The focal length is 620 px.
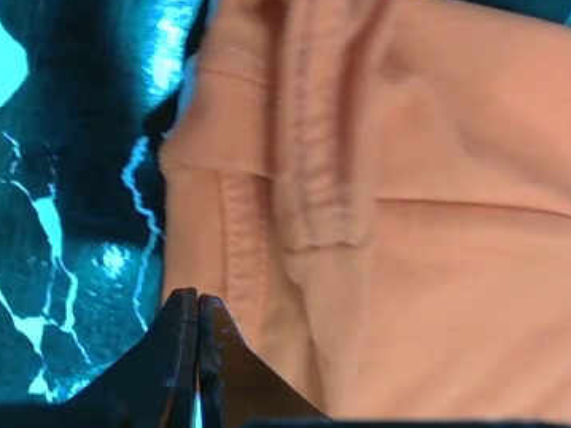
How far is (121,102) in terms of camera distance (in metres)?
0.14

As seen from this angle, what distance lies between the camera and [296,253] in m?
0.15

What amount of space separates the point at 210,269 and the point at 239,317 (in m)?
0.02

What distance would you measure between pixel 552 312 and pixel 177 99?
0.15 m

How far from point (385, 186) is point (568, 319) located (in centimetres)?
10.4

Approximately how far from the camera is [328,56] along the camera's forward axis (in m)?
0.14

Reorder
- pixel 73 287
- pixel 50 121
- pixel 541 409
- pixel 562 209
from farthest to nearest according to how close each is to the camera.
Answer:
pixel 541 409
pixel 562 209
pixel 73 287
pixel 50 121

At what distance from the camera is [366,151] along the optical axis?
14.5 cm

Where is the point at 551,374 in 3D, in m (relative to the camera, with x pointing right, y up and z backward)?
(0.097, -0.059, -0.240)

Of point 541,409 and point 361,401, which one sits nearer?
point 361,401

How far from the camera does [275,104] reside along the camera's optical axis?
0.453 feet

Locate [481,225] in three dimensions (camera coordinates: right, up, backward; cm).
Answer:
(5.6, -0.3, -18.7)

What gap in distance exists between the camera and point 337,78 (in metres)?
0.14

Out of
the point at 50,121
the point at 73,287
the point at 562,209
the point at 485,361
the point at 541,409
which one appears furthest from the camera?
the point at 541,409

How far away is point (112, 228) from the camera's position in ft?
0.49

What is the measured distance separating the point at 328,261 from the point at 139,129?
0.06 meters

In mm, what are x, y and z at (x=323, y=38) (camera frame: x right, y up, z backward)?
(8, 37, -133)

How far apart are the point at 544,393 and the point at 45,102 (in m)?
0.21

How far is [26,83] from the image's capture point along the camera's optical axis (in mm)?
127

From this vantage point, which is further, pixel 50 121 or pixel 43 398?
pixel 43 398

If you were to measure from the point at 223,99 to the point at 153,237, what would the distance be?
0.04m

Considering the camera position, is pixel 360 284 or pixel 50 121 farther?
pixel 360 284

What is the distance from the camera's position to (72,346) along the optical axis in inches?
6.36
